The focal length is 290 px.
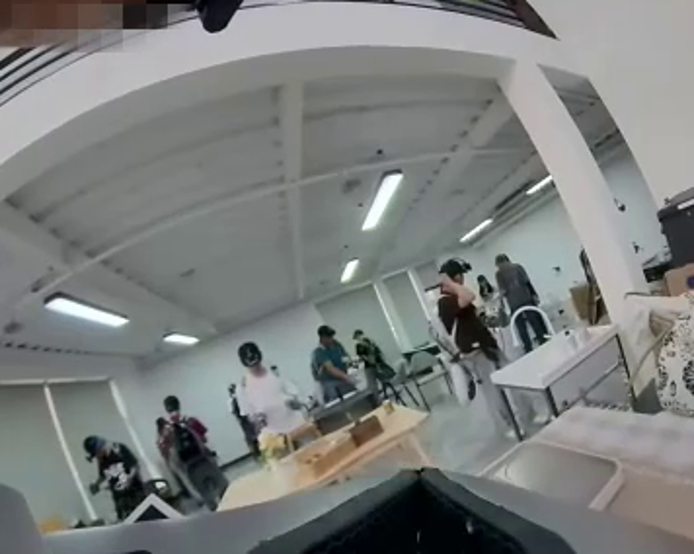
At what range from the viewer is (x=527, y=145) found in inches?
129.71

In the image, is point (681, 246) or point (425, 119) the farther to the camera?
point (425, 119)

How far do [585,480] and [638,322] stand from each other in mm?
787

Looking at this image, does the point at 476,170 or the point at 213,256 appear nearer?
the point at 213,256

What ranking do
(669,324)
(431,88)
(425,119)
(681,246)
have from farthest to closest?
(425,119) > (431,88) > (681,246) > (669,324)

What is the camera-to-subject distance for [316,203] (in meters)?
3.16

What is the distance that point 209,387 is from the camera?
4.66 m

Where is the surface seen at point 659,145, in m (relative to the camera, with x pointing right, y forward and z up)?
(2.105, 1.319, 1.077)

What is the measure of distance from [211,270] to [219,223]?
3.114 ft

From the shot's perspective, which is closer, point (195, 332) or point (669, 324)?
point (669, 324)

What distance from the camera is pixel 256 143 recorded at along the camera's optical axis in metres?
2.03

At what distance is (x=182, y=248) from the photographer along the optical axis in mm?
2831

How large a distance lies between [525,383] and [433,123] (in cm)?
231.5

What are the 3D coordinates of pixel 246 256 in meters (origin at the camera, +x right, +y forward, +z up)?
(-1.181, 3.537, 0.254)

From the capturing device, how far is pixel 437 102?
2216mm

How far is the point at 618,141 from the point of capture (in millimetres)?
3112

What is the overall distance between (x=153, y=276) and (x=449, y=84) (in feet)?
10.69

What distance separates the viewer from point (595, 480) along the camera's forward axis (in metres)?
0.24

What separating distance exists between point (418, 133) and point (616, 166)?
3637mm

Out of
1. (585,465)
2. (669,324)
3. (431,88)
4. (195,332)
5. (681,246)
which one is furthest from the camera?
(195,332)

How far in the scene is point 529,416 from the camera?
6.462 feet

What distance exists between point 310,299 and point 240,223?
2.48m

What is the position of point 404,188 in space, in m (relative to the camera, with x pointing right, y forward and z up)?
(0.667, 3.535, 1.092)
